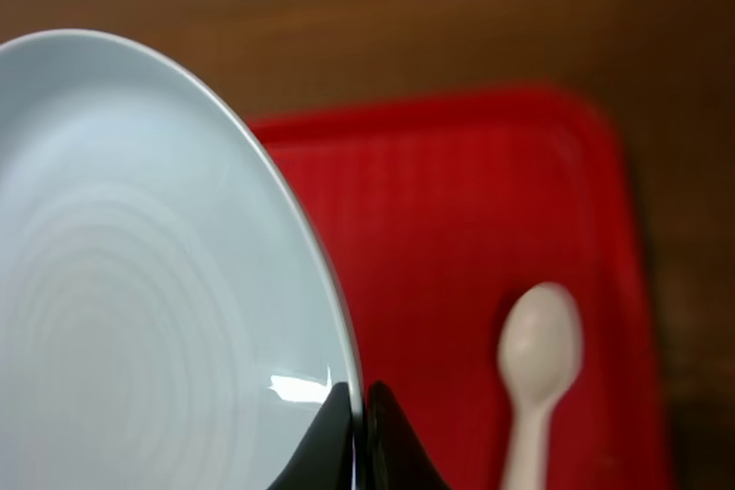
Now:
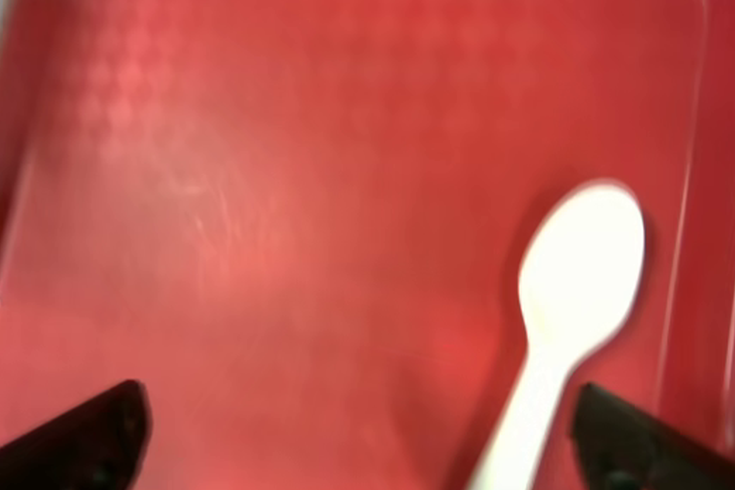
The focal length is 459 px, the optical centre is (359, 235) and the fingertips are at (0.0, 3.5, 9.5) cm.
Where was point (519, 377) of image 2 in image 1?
[513, 425]
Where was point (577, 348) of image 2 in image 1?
[547, 398]
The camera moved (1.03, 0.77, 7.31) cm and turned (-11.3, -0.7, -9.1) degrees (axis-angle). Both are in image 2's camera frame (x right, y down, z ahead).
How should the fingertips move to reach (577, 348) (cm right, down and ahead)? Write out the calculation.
In image 1: (547, 398)
Lens distortion: small
Without the rotation = (547, 398) rotated by (11.3, 0.7, 9.1) degrees = (523, 329)
Parallax in x = 523 − 577 = -54 px
Pixels from centre = 523 − 359 = 164 px
Depth = (focal length × move right − pixels from centre × move ahead) / parallax = (459 × 1.03 − 164 × 7.31) / (-54) = (472.77 − 1198.84) / (-54) = -726.07 / (-54) = 13.4 cm
Right of the camera = (x − centre x) × depth / focal length = (577 − 359) × 13.4 / 459 = 6.4 cm
Down from the camera = (y − centre y) × depth / focal length = (348 − 235) × 13.4 / 459 = 3.3 cm
Offset = (right, down, depth) − fingertips = (6.4, 3.3, 13.4) − (0.0, 3.5, 9.5) = (6.4, -0.2, 3.9) cm
If I closed now, would that point be between the fingertips? no
